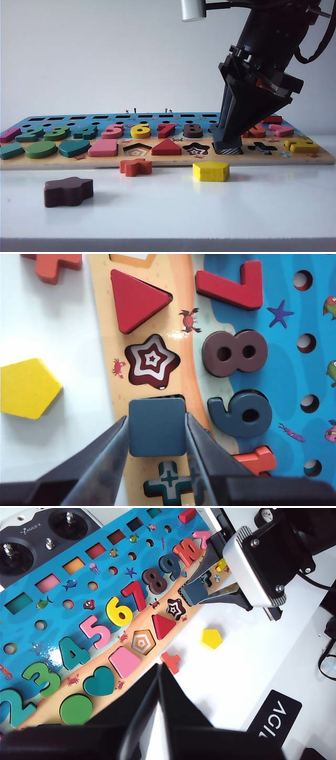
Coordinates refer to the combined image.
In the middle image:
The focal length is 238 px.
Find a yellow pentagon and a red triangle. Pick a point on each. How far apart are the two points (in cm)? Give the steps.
Yellow pentagon: at (29, 387), depth ≈ 13.2 cm
Red triangle: at (135, 299), depth ≈ 13.7 cm
Difference across the image ≈ 7.7 cm
Depth difference = 13.7 - 13.2 = 0.5 cm
Total distance = √(difference across the image² + depth difference²) = √(7.7² + 0.5²) = 7.7 cm
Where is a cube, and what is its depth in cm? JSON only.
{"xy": [157, 427], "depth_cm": 13.1}
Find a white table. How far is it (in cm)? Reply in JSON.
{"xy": [57, 332], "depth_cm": 14.4}
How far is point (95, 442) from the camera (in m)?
0.098
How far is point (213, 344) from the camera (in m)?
0.141
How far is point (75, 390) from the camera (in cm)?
15.0
